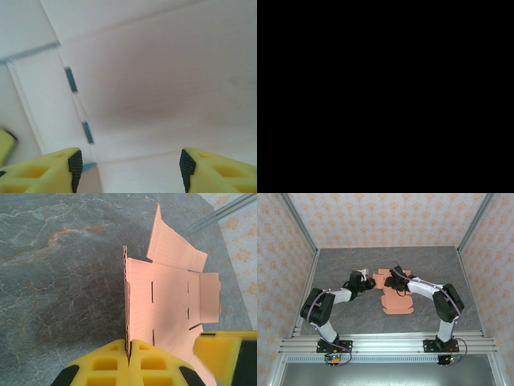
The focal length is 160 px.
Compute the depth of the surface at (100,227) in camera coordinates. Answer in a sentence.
Relative to the camera, the surface at (100,227) sits at a depth of 201 millimeters.
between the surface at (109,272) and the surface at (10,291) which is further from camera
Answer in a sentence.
Comparing how far the surface at (109,272) and the surface at (10,291) are from the camera, the farther is the surface at (109,272).
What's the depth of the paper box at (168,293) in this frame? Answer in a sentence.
The z-distance from the camera to the paper box at (168,293) is 177 millimeters.
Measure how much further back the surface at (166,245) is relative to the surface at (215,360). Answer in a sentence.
Behind the surface at (215,360), at a greater camera distance, sits the surface at (166,245), by 43 millimeters.
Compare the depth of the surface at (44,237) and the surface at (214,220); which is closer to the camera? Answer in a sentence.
Comparing the surface at (44,237) with the surface at (214,220), the nearer to the camera is the surface at (44,237).
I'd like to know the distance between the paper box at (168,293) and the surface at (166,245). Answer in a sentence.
The actual distance between the paper box at (168,293) and the surface at (166,245) is close to 52 millimeters.
